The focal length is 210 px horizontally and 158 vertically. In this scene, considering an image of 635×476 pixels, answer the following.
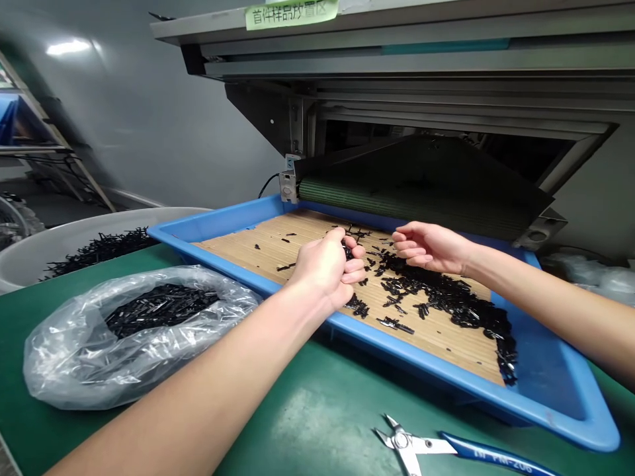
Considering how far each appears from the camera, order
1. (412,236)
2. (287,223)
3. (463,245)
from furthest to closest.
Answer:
(287,223)
(412,236)
(463,245)

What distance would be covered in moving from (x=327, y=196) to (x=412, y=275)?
262 mm

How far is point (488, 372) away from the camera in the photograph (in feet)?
0.67

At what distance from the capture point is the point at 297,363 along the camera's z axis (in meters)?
0.24

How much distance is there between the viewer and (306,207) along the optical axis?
612 millimetres

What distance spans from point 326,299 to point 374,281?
171 millimetres

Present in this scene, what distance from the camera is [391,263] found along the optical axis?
1.261 ft

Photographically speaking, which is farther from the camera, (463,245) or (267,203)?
(267,203)

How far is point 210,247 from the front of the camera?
0.40 metres

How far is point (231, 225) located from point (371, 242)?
1.002ft

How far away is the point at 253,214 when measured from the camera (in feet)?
1.68

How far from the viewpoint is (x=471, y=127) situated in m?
0.43

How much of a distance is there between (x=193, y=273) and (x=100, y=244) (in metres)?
0.75

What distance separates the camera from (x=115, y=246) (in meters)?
0.77

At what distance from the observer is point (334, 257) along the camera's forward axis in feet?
0.67

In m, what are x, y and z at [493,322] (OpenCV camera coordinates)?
(0.238, 0.152, 0.265)

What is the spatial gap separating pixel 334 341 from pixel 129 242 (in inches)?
33.62

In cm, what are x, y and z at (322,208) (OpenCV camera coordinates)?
(1.6, -11.0, 60.5)

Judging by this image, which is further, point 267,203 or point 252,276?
point 267,203

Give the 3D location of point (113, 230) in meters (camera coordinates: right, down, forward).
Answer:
(-0.702, -0.035, 0.815)

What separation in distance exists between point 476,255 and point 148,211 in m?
1.20

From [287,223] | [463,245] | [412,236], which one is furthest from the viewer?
[287,223]
